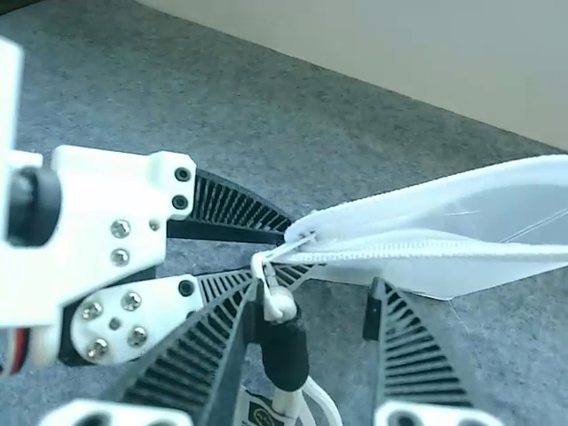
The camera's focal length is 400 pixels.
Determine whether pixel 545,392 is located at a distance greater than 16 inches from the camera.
no
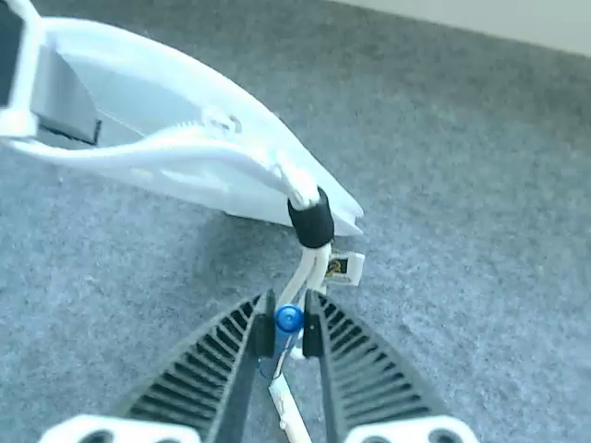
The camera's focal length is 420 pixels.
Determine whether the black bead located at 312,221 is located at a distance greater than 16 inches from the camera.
no
